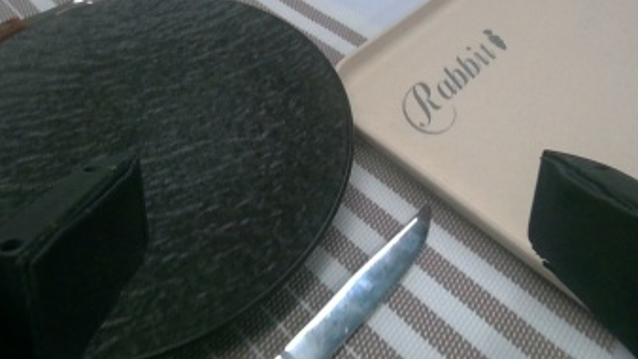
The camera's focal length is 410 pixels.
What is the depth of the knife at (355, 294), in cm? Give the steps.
Physical span ≈ 1.6 cm
Opposite edges: (344, 284), (374, 312)
Apparent span = sqrt((374 - 344)^2 + (312 - 284)^2) = 41 px
Distance = focal length * physical span / apparent span = 410 * 1.6 / 41 = 16.0 cm
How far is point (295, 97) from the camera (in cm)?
21.3
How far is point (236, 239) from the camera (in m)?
0.170
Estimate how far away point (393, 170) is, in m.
0.207
